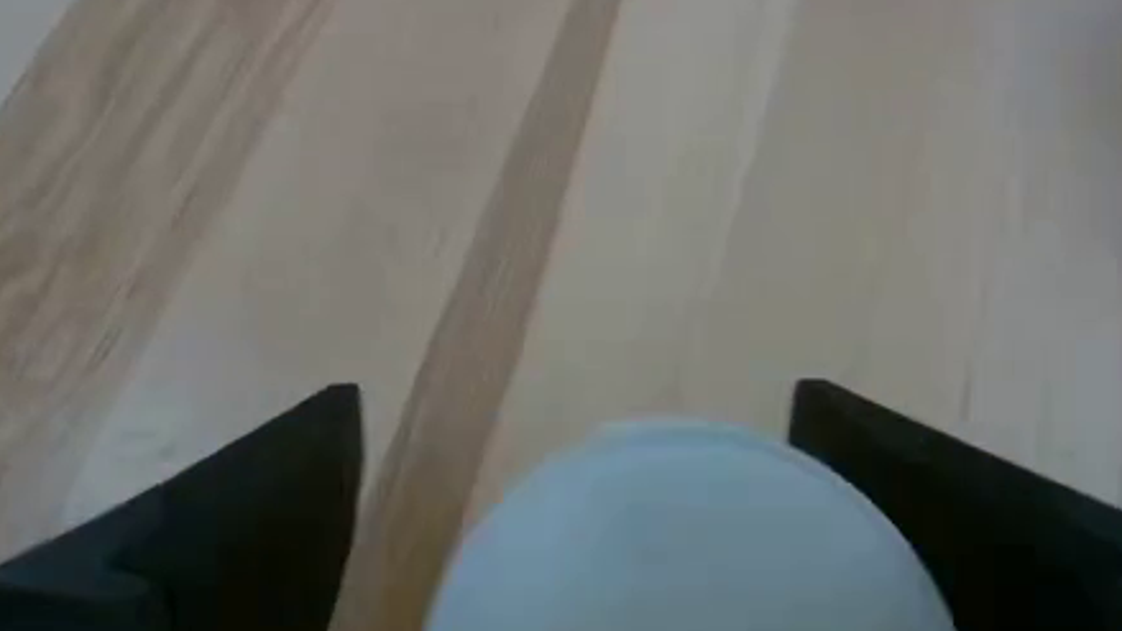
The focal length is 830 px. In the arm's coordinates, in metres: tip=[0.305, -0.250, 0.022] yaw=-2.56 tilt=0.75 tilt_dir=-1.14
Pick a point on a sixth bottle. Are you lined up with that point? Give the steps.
Sixth bottle: at (688, 578)
Going straight down, the gripper lands at: (544, 462)
Offset right in the image ≈ -0.001 m
Offset up in the image ≈ -0.021 m
Image right, in the arm's axes = (cos(yaw), sin(yaw)) = (cos(-2.56), sin(-2.56)) = (-0.836, -0.549)
Image up, in the arm's axes = (-sin(yaw), cos(yaw)) = (0.549, -0.836)
Move = offset right * image right + offset up * image up = -0.001 * (-0.836, -0.549) + (-0.021) * (0.549, -0.836) = (-0.011, 0.018) m
Goal = tip + move = (0.305, -0.250) + (-0.011, 0.018) = (0.294, -0.232) m
Distance to move = sqrt((-0.011)^2 + 0.018^2) = 0.021 m
Lined up (within 0.02 m)? 0.021 >= 0.02, so no
